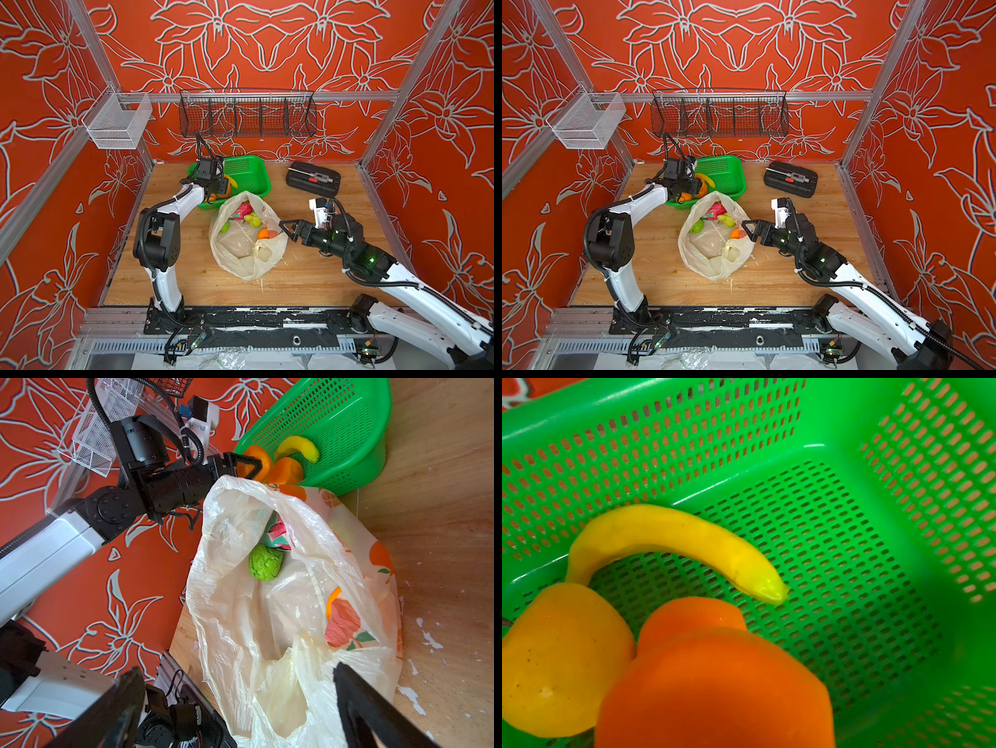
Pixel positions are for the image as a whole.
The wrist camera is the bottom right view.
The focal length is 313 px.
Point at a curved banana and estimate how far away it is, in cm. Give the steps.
Location: (670, 536)
Edges: (575, 540), (767, 560)
Size in pixels = sqrt((767 - 575)^2 + (560 - 540)^2) = 193 px
Actual size: about 13.3 cm
Depth = focal length * actual size / size in pixels = 313 * 13.3 / 193 = 21.6 cm
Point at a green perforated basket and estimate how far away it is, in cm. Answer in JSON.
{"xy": [589, 402], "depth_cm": 17.4}
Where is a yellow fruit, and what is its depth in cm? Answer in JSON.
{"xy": [555, 662], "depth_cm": 14.9}
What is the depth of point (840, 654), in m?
0.217
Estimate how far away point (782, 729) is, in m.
0.074
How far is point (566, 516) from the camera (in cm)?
22.2
